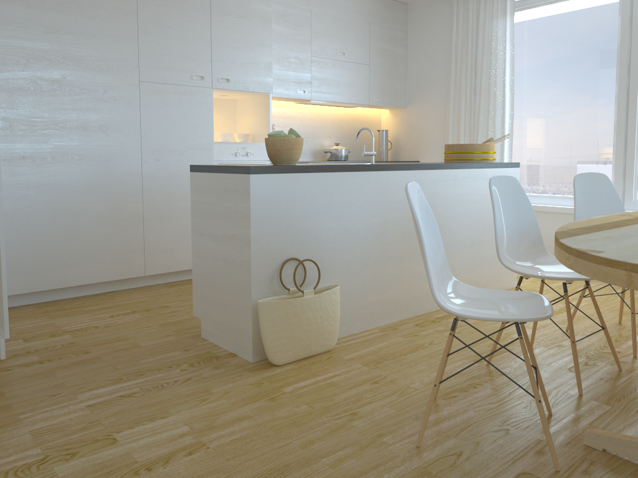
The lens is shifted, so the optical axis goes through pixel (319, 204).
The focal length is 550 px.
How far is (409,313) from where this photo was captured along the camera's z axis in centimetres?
341

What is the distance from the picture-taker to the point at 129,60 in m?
3.99

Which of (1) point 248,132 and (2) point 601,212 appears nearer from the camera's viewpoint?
(2) point 601,212

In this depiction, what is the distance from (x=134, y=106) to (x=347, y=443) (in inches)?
118

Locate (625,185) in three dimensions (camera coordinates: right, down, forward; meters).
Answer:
(2.58, -0.16, 4.65)

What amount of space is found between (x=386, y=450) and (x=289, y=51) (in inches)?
158

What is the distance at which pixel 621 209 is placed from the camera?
3205 mm

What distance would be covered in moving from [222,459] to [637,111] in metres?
4.28

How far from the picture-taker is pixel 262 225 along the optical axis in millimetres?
2652

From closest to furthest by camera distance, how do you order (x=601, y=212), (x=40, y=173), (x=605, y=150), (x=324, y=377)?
(x=324, y=377) < (x=601, y=212) < (x=40, y=173) < (x=605, y=150)

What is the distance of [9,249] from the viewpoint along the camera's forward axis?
356 centimetres

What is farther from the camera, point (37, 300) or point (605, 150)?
point (605, 150)

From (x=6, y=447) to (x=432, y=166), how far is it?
260cm

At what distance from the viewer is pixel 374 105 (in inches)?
235

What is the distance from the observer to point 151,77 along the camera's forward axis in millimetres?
4102

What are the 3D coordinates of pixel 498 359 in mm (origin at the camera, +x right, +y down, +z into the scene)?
(878, 761, 2702)

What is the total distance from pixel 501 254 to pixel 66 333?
239cm

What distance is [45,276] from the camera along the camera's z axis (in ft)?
12.2

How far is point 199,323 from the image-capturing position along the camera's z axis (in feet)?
10.8

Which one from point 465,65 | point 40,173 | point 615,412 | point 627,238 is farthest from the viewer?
point 465,65

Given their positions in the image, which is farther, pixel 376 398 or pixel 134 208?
pixel 134 208

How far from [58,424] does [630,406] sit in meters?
2.21

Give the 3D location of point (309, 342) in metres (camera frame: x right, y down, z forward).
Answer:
(-0.05, 0.68, 2.70)
